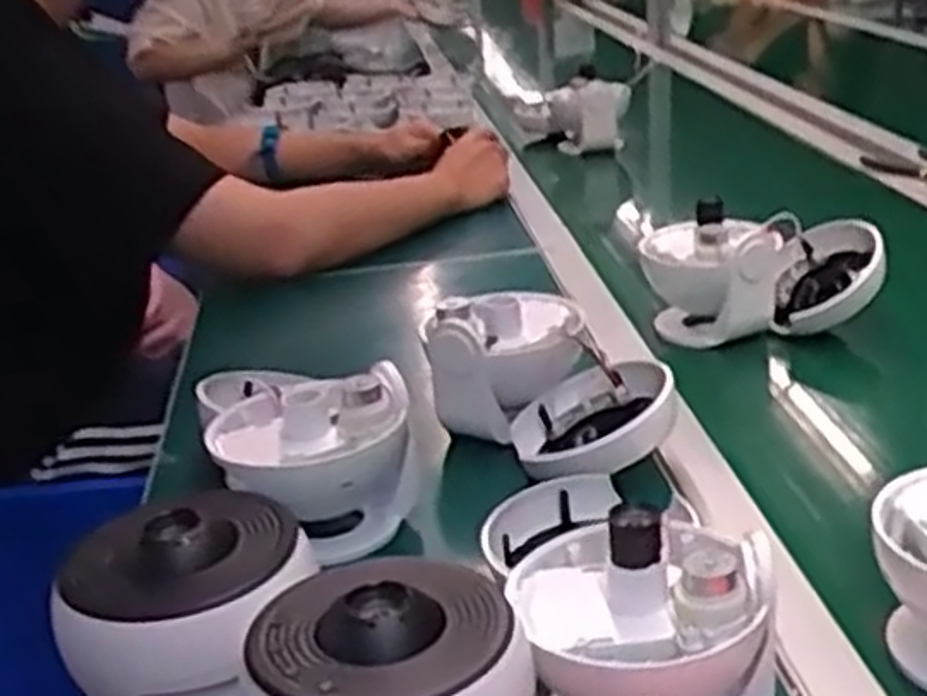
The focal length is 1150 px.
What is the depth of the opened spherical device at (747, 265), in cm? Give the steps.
Endpoints: (646, 281), (886, 250)
True size ≈ 20.6 cm
Size in pixels = √((886 - 646)² + (281 - 250)²) = 242 px
Depth = focal length × true size / size in pixels = 1150 × 20.6 / 242 = 97.9 cm
